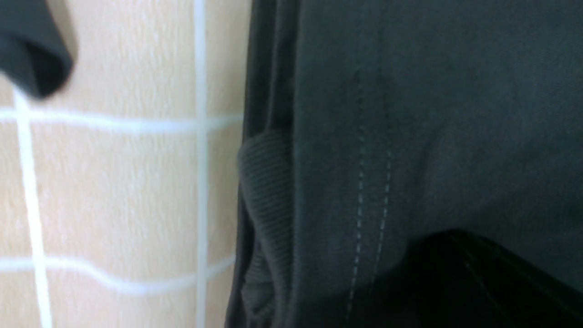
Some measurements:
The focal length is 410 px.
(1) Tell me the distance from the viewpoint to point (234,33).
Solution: Somewhere near 92 millimeters.
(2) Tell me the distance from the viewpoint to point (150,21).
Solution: Somewhere near 88 millimeters.
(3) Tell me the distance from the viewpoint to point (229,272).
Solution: Somewhere near 108 millimeters.
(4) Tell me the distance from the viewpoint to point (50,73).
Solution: Somewhere near 87 millimeters.
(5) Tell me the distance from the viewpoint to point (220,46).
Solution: Somewhere near 92 millimeters.
